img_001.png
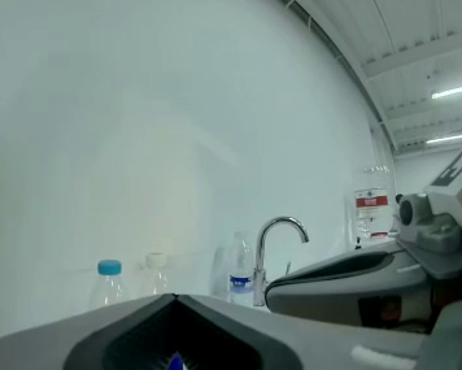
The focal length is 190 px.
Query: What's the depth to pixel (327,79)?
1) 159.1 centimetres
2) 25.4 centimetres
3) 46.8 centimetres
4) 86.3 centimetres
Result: 1) 159.1 centimetres
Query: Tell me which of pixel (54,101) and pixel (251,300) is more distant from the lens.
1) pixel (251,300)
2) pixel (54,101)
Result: 1) pixel (251,300)
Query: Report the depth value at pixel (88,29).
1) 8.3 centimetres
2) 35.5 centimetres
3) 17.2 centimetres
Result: 2) 35.5 centimetres
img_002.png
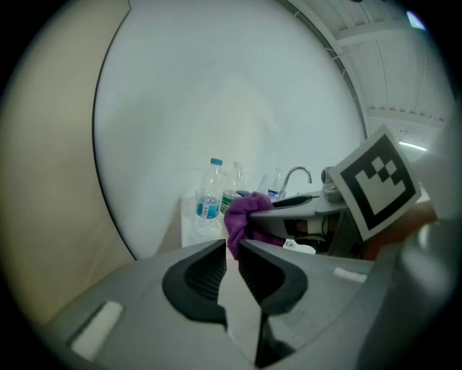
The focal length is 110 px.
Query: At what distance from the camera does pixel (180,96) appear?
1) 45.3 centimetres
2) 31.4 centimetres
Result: 2) 31.4 centimetres
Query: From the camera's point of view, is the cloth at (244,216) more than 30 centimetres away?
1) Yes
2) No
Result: 2) No
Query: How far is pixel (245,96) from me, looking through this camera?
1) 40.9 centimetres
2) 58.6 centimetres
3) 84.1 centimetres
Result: 1) 40.9 centimetres
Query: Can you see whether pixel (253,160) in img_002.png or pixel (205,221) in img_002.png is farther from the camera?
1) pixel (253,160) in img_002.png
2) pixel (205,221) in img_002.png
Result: 1) pixel (253,160) in img_002.png
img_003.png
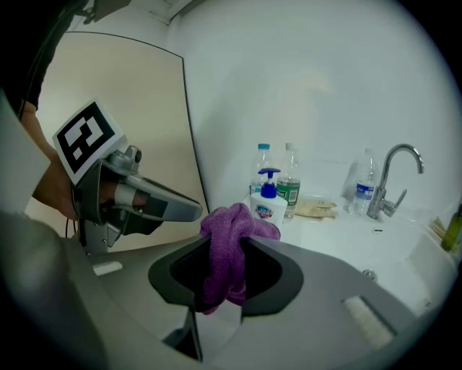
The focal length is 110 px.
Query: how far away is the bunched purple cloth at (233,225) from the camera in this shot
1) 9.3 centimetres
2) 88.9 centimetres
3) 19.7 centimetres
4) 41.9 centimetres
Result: 1) 9.3 centimetres
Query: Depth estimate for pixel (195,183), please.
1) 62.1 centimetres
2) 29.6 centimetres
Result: 1) 62.1 centimetres
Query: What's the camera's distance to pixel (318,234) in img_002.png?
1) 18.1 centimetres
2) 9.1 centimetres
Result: 2) 9.1 centimetres
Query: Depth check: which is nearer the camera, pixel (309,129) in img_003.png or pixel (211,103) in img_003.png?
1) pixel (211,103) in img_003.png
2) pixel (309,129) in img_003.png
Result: 2) pixel (309,129) in img_003.png
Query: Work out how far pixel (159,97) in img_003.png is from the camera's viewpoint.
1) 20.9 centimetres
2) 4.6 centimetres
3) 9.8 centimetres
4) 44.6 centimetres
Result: 4) 44.6 centimetres
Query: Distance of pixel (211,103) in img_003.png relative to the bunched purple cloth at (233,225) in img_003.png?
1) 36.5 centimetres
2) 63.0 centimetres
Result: 2) 63.0 centimetres
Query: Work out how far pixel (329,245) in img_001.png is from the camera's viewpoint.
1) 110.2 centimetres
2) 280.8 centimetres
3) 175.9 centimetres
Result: 1) 110.2 centimetres
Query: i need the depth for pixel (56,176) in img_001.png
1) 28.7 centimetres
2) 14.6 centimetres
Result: 1) 28.7 centimetres
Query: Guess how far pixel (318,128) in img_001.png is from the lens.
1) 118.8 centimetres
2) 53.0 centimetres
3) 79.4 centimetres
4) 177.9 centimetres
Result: 1) 118.8 centimetres
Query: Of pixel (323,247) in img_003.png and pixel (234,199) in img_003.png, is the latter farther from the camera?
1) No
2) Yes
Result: 2) Yes
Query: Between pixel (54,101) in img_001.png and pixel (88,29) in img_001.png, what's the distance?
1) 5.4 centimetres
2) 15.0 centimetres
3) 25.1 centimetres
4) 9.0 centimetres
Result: 3) 25.1 centimetres
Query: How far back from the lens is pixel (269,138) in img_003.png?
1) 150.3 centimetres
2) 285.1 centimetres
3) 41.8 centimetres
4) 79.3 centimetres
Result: 3) 41.8 centimetres
